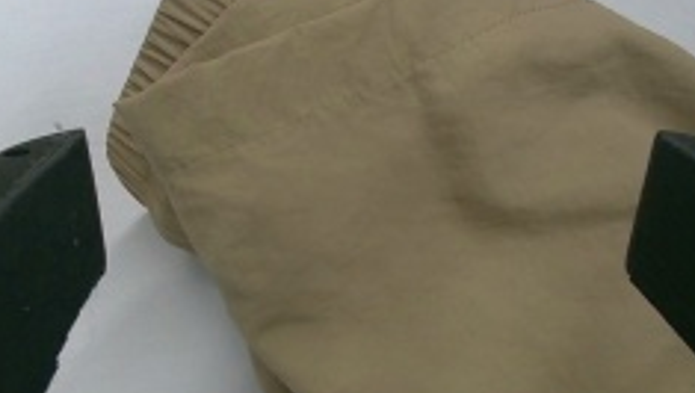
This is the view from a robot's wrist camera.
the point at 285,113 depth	14.1 centimeters
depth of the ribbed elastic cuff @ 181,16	15.6 centimeters
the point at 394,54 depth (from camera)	14.6 centimeters
